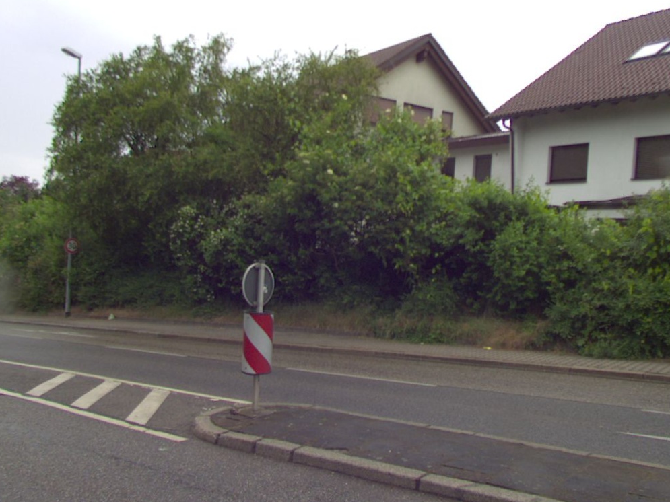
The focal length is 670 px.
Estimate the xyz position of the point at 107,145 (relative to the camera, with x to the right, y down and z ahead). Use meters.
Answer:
(-7.88, -3.53, 22.99)

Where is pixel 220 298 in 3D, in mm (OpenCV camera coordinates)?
(-3733, 1507, 21713)

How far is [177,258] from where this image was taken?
989 inches

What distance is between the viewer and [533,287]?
14.9 metres

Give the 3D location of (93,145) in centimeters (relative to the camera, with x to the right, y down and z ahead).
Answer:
(-814, -347, 2240)

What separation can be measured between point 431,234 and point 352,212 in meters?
2.03

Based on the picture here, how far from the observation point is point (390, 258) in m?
16.8

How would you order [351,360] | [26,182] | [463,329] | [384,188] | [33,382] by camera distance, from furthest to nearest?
[26,182] → [384,188] → [463,329] → [351,360] → [33,382]

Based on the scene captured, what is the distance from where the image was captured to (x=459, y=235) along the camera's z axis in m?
15.9

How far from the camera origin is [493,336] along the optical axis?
14.9m

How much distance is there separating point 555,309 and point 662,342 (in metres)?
2.15

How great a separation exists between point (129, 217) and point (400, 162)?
9880 mm

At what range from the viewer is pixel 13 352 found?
14.3 m

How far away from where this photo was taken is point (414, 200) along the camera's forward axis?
1627 cm

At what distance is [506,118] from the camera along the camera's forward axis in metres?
25.7

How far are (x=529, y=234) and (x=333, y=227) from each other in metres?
4.78

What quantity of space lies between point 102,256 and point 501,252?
17198mm

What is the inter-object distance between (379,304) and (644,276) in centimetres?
664

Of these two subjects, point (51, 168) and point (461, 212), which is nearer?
point (461, 212)

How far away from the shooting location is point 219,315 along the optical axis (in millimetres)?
21042

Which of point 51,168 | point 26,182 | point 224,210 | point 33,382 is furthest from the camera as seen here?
point 26,182

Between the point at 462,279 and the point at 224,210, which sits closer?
the point at 462,279

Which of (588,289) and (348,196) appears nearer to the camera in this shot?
(588,289)
